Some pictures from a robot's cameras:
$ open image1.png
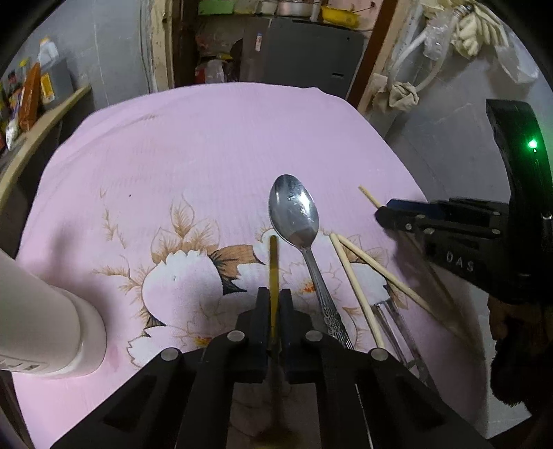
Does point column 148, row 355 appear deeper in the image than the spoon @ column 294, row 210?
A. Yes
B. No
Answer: B. No
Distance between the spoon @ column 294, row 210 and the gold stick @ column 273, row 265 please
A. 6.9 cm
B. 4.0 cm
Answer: B. 4.0 cm
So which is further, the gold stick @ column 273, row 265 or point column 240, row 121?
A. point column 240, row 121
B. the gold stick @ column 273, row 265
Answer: A. point column 240, row 121
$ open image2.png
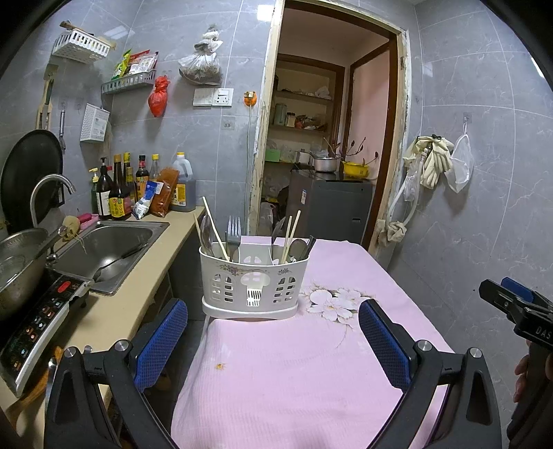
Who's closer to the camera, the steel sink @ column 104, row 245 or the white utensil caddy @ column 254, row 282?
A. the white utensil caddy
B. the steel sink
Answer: A. the white utensil caddy
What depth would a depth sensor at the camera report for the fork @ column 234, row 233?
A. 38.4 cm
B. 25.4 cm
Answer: A. 38.4 cm
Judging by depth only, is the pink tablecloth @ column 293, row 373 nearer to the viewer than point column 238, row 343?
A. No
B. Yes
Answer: B. Yes
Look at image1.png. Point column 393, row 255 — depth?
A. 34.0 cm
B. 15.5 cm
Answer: B. 15.5 cm
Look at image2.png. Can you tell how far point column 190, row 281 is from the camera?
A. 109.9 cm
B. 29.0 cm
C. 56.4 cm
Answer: A. 109.9 cm
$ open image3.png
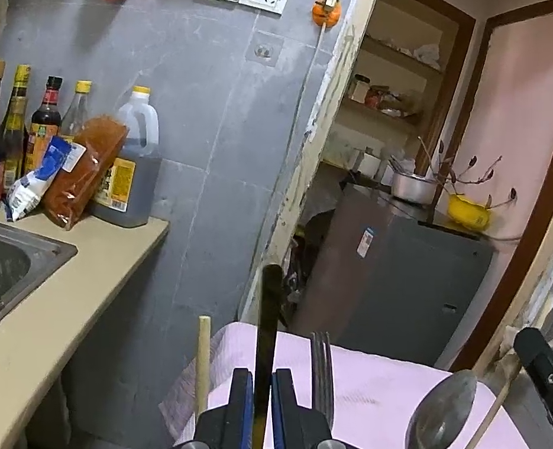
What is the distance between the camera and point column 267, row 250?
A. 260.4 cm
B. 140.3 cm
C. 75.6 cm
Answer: C. 75.6 cm
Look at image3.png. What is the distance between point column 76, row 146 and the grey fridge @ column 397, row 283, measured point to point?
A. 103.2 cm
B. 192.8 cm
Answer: A. 103.2 cm
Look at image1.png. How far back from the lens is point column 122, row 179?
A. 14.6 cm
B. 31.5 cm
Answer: A. 14.6 cm
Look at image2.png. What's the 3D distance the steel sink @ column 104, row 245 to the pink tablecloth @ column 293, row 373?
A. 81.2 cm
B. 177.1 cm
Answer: A. 81.2 cm
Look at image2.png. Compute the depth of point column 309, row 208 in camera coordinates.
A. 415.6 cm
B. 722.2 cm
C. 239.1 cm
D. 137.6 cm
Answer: D. 137.6 cm
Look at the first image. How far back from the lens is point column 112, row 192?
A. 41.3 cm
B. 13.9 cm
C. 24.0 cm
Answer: B. 13.9 cm
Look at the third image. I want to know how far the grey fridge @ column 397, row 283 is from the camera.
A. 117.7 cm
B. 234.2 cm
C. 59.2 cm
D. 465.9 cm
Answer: A. 117.7 cm
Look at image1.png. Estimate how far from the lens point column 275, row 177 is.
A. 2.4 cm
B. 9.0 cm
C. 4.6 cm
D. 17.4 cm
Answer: D. 17.4 cm
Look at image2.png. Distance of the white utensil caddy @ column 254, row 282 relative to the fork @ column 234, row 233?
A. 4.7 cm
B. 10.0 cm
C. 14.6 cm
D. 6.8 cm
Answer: B. 10.0 cm
